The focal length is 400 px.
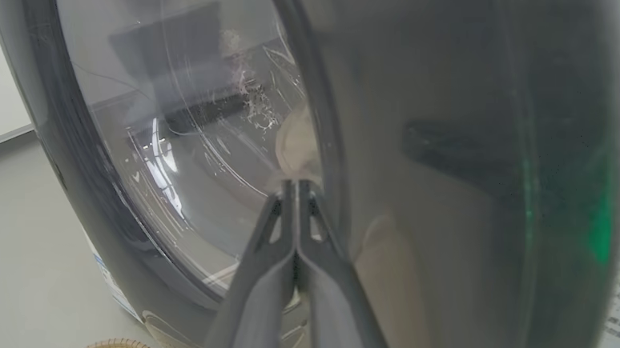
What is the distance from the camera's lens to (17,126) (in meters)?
0.866

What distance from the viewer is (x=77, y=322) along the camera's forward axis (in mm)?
587

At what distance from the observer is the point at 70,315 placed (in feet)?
1.963

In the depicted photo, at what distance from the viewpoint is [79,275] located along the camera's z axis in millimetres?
667

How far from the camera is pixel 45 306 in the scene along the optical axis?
1.999 ft
